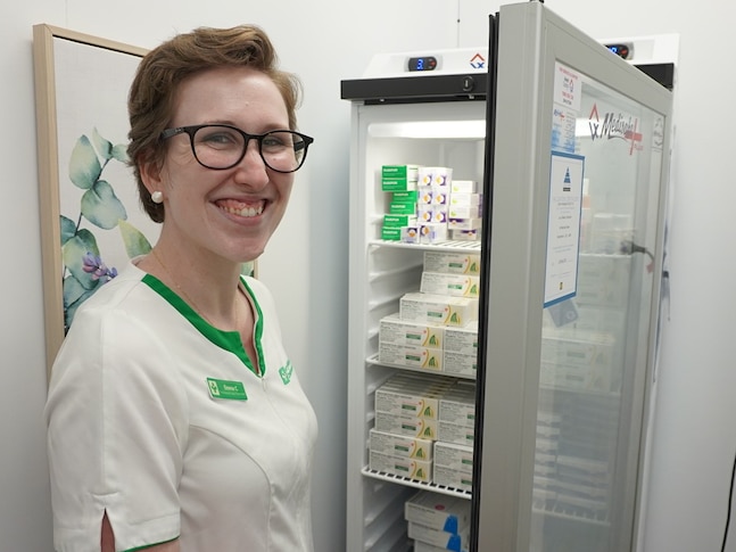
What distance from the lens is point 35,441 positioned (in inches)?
54.6

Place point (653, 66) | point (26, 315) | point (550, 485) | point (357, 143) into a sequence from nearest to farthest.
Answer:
point (550, 485) < point (26, 315) < point (653, 66) < point (357, 143)

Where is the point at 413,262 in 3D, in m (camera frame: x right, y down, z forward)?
(0.17, -0.05, 2.57)

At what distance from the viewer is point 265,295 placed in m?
1.47

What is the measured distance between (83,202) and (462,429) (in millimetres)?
1356

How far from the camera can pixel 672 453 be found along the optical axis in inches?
97.3

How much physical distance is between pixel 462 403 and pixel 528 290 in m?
1.41

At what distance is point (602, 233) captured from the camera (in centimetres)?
127

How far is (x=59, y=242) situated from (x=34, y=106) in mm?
269

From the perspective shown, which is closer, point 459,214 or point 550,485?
point 550,485

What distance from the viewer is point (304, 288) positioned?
226 centimetres

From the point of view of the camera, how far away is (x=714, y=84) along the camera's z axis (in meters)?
2.27

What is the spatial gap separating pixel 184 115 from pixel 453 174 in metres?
1.62

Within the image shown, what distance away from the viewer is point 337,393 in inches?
98.8

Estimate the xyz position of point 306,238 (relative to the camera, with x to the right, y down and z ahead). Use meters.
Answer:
(-0.20, -0.12, 2.24)

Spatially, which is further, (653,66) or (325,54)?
(325,54)

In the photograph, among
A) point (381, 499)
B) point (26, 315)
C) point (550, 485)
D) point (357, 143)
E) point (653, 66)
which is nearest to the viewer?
point (550, 485)

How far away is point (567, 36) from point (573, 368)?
1.88 feet

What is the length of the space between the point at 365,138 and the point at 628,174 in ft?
2.96

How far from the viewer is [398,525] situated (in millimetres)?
2671

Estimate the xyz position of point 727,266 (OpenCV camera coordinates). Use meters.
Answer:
(1.25, -0.03, 2.33)

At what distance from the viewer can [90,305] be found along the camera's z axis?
1.02 meters

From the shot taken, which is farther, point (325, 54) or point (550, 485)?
point (325, 54)
